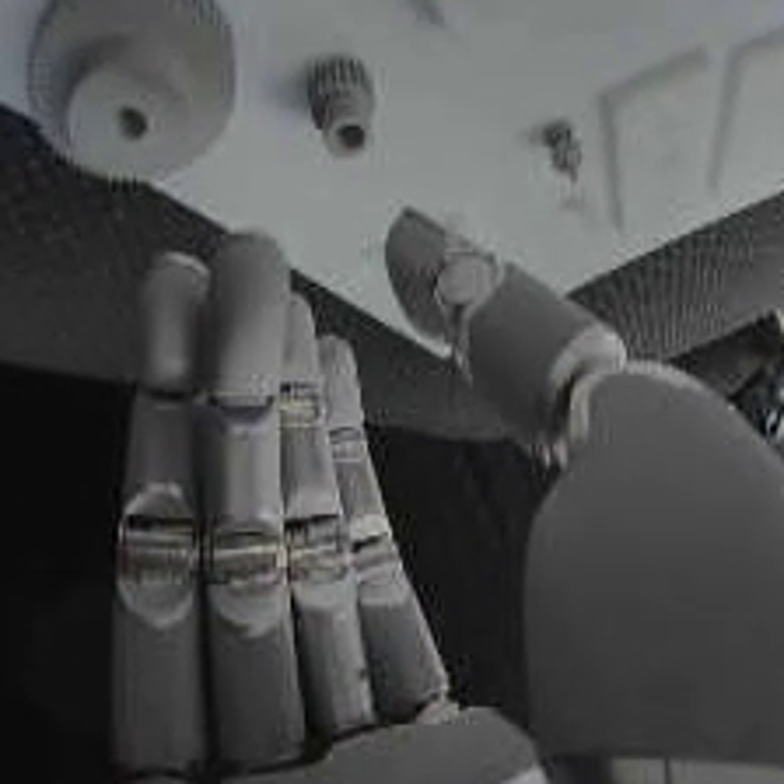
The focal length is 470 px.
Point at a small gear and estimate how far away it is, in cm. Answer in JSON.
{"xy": [348, 96], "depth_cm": 13.0}
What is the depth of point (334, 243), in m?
0.214
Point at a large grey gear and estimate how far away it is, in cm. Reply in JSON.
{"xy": [134, 64], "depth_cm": 8.5}
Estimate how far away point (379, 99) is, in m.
0.152
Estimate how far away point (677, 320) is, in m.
0.514
